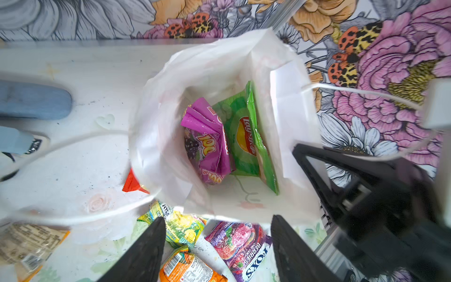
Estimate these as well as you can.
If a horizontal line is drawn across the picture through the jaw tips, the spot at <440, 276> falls below it.
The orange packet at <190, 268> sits 31.7 centimeters from the camera.
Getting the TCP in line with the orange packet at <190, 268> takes 5.7 centimeters left and 27.6 centimeters down.
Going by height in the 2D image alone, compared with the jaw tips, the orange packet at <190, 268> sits lower.
